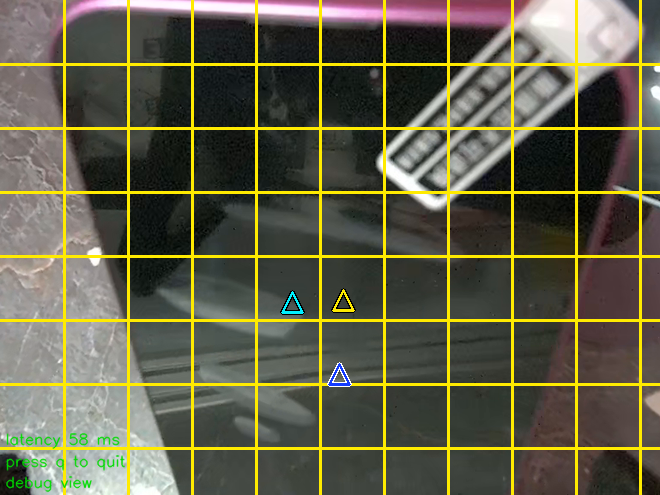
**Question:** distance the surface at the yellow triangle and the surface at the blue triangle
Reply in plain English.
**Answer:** The straight-line distance between the surface at the yellow triangle and the surface at the blue triangle is 0.7 inches.

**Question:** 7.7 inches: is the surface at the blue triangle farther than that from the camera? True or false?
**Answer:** False.

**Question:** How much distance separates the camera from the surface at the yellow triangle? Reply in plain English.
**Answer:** Measured from the camera, the surface at the yellow triangle is 3.5 inches away.

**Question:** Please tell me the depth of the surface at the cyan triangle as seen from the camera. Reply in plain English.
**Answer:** The distance from the camera to the surface at the cyan triangle is 3.6 inches.

